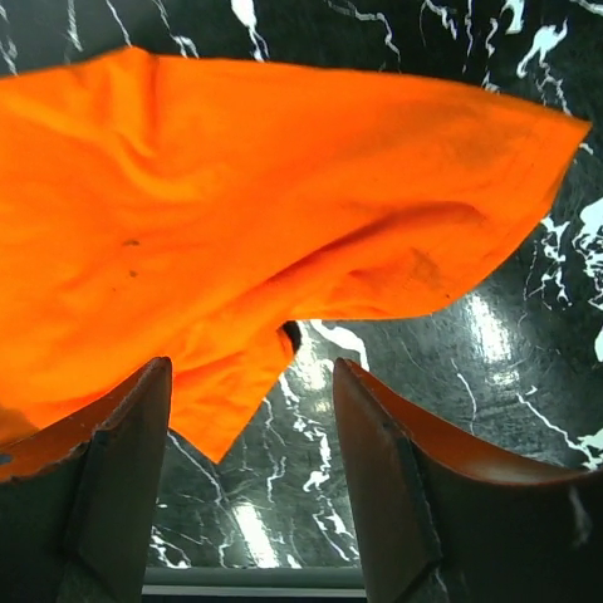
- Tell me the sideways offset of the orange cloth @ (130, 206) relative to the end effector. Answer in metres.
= 0.070 to the left
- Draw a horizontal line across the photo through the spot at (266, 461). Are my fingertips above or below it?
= above
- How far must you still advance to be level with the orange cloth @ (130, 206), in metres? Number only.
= 0.145
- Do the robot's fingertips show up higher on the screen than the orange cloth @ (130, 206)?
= no
